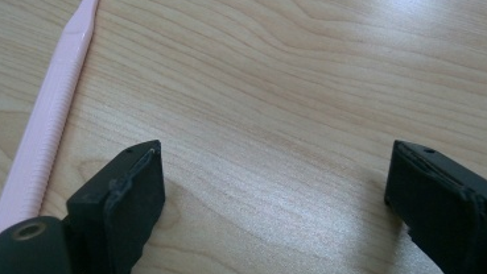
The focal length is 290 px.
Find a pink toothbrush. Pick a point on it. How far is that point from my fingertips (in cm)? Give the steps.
Where the fingertips would meet: pixel (273, 157), depth ≈ 11.2 cm
Pink toothbrush: pixel (19, 207), depth ≈ 9.7 cm
Forward = object depth − fingertip depth = 9.7 − 11.2 = -1.5 cm
Right of the fingertips ≈ -8.8 cm
Down from the fingertips ≈ 1.6 cm
Straight-line distance = √(forward² + right² + down²) = √((-1.5)² + (-8.8)² + 1.6²) = 9.1 cm
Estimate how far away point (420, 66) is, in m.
0.134
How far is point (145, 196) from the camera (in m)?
0.077
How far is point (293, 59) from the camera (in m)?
0.136
